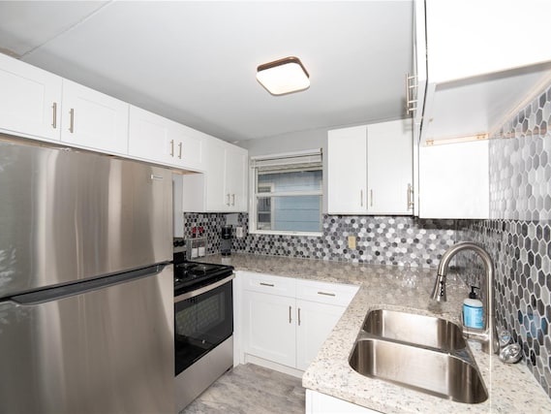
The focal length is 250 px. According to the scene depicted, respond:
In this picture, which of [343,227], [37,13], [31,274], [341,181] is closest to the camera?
[31,274]

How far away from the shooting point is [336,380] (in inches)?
30.1

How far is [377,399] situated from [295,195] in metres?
2.43

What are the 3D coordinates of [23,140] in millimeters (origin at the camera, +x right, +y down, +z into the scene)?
(-1340, -357, 1417)

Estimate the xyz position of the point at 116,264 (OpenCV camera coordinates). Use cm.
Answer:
(-79, 29, 131)

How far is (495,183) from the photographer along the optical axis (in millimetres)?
1119

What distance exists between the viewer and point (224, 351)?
2199 millimetres

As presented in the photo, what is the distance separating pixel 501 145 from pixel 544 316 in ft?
2.31

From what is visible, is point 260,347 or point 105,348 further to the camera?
point 260,347

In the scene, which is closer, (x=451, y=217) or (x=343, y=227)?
(x=451, y=217)

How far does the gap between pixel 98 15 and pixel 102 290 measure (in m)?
1.29

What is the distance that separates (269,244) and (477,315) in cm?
228

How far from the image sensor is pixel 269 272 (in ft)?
7.37

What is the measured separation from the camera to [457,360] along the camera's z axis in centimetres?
90

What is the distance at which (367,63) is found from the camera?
1539 mm

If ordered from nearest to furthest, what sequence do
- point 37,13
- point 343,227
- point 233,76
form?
point 37,13 < point 233,76 < point 343,227

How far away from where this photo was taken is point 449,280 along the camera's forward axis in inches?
75.6

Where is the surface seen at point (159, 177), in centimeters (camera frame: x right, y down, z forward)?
(-69, -17, 155)

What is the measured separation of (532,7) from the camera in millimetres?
538

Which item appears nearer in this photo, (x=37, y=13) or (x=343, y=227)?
(x=37, y=13)

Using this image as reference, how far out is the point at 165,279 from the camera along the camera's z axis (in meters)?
1.56

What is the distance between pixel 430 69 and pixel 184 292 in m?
1.82

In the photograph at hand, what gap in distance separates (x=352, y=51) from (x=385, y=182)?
106cm
